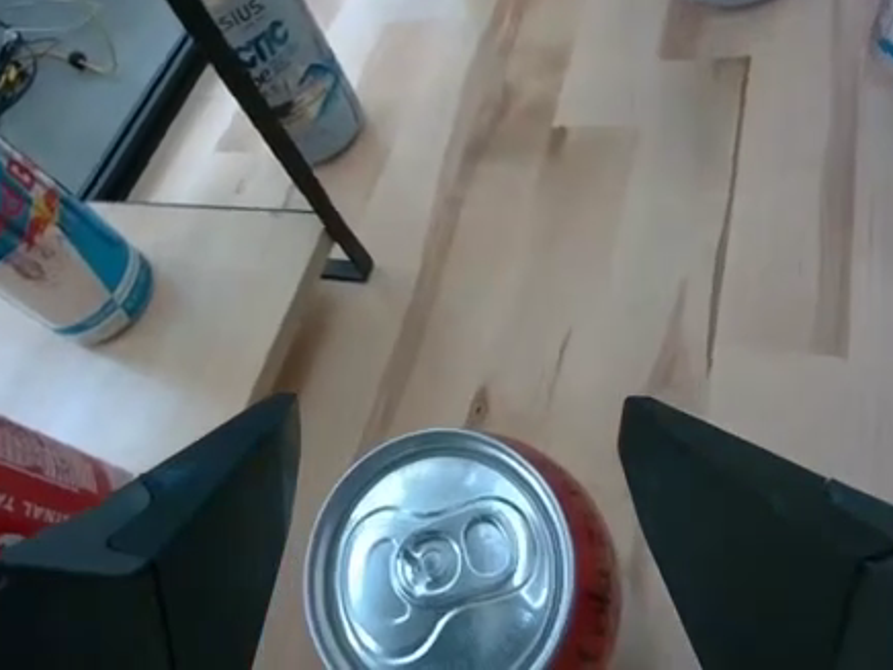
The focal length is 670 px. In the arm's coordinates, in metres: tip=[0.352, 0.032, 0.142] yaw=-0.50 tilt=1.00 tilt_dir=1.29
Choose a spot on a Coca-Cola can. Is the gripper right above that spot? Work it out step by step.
Coca-Cola can: pixel (461, 568)
Where the gripper would land: (498, 479)
Offset right in the image ≈ -0.008 m
Offset up in the image ≈ -0.016 m
Image right, in the arm's axes = (cos(yaw), sin(yaw)) = (cos(-0.50), sin(-0.50)) = (0.878, -0.479)
Image up, in the arm's axes = (-sin(yaw), cos(yaw)) = (0.479, 0.878)
Move = offset right × image right + offset up × image up = -0.008 × (0.878, -0.479) + (-0.016) × (0.479, 0.878) = (-0.015, -0.010) m
Target = tip + move = (0.352, 0.032) + (-0.015, -0.010) = (0.337, 0.022) m
Distance to move = √((-0.015)² + (-0.010)²) = 0.018 m
Lined up (within 0.02 m)? 0.018 < 0.02, so yes
